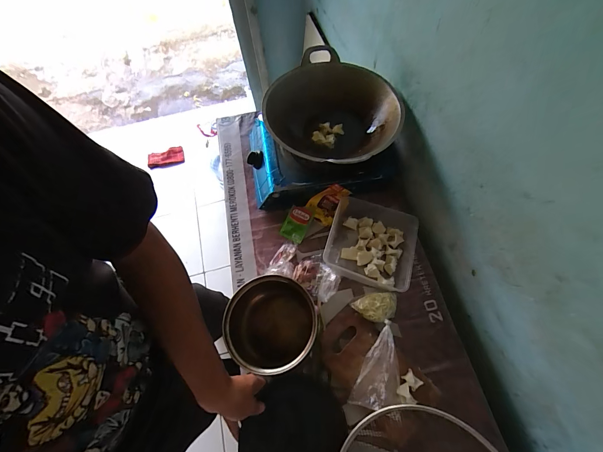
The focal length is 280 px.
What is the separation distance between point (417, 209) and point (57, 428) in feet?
2.46

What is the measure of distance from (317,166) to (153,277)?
0.48 m

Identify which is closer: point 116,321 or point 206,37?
point 116,321

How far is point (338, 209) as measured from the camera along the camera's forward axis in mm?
737

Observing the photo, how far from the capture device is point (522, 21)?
0.38 metres

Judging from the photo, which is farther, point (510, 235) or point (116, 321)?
point (510, 235)

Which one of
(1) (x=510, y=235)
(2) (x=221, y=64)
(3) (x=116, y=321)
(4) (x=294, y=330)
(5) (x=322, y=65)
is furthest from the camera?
(2) (x=221, y=64)

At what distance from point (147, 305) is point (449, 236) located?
2.092 ft

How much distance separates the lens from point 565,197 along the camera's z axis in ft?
1.25

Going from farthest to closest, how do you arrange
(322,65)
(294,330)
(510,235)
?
(322,65) → (294,330) → (510,235)

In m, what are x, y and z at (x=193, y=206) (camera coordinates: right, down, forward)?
(-0.613, -0.113, 1.614)

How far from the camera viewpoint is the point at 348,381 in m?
0.57

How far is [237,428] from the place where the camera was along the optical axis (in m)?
0.48

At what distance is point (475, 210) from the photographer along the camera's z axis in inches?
21.49

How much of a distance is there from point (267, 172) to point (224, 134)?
0.998 ft

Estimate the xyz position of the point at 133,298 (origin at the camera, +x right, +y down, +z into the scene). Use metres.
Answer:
(-0.246, 0.106, 0.414)

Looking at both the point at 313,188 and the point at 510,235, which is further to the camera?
the point at 313,188

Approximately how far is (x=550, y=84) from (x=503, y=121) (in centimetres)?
7.7

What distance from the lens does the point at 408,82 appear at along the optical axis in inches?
26.09

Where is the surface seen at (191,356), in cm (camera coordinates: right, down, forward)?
(-16.6, 19.7, 42.7)

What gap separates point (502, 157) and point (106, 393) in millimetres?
612

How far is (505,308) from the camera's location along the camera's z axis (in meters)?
0.54

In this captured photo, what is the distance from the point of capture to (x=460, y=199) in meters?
0.58
